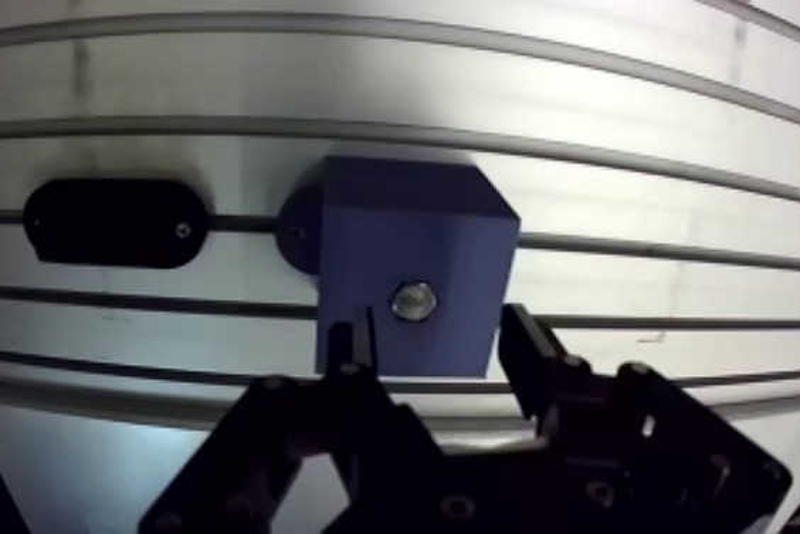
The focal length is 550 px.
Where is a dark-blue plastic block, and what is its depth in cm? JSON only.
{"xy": [412, 242], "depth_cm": 20.0}
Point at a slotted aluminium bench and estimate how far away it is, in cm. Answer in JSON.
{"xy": [623, 171], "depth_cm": 25.9}
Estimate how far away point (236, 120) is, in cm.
25.3
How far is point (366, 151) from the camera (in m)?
0.26
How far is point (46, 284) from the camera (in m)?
0.28
